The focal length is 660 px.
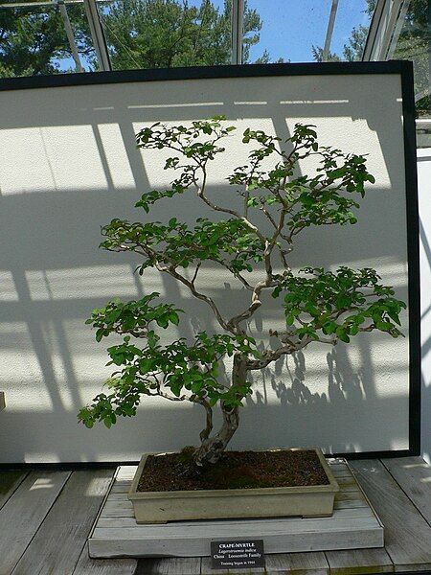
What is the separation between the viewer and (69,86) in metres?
3.06

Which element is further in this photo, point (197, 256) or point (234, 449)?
point (234, 449)

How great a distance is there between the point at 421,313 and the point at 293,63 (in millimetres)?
1356

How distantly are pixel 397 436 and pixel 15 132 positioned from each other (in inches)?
92.0

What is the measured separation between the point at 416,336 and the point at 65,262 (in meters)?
1.71

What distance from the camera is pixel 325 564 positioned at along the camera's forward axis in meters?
2.27

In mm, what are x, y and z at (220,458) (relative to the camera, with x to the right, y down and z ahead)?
(21, 695, 2670)

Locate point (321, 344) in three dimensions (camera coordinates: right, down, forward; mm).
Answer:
(507, 273, 3146)

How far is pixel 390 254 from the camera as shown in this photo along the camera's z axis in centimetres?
312

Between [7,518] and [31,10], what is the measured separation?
271cm

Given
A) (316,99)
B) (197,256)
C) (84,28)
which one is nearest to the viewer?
(197,256)

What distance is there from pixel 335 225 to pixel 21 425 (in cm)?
178

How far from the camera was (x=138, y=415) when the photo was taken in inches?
124

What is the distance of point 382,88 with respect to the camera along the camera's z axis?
3076 millimetres

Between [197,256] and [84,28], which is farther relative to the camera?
[84,28]

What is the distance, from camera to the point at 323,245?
310cm

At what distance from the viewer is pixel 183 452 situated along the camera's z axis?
108 inches

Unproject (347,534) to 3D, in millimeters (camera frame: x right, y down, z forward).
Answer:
(473, 886, 2357)

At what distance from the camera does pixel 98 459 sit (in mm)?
3172

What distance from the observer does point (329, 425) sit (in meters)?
3.17

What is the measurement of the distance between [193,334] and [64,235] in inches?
30.3

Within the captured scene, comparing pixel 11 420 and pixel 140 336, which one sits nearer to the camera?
pixel 140 336

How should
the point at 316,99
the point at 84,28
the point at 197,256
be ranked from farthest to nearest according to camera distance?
1. the point at 84,28
2. the point at 316,99
3. the point at 197,256
